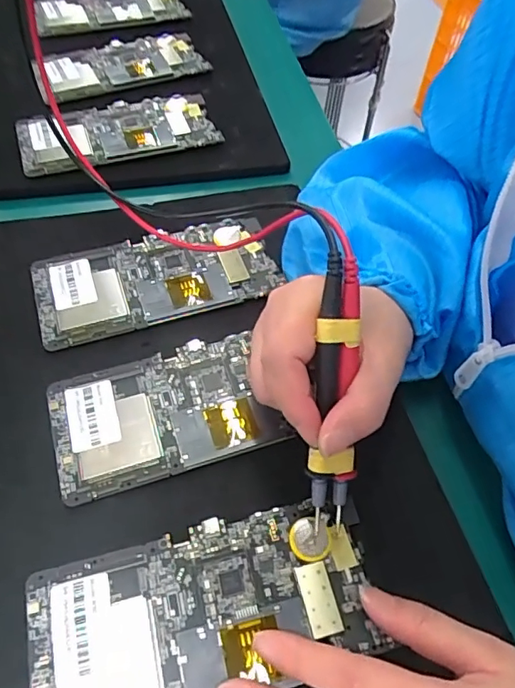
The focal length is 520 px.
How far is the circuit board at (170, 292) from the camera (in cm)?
34.0
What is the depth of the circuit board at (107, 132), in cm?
43.9
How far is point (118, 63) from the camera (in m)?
0.502
